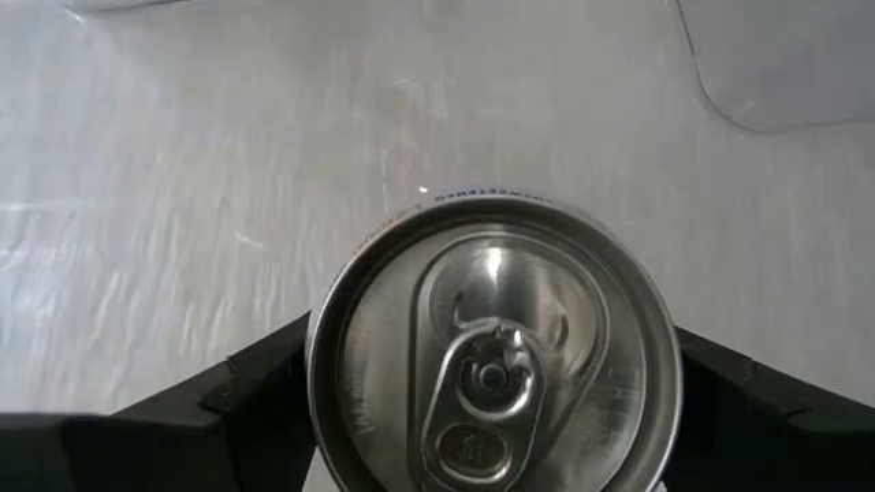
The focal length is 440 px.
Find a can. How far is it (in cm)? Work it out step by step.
Location: (494, 353)
Edge pixels: (308, 339), (676, 339)
Apparent size = 676 - 308 = 368 px
True size ~ 5.9 cm
Depth = focal length * true size / apparent size = 440 * 5.9 / 368 = 7.1 cm
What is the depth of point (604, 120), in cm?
20.6
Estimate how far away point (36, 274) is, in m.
0.18
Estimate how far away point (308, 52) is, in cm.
20.2
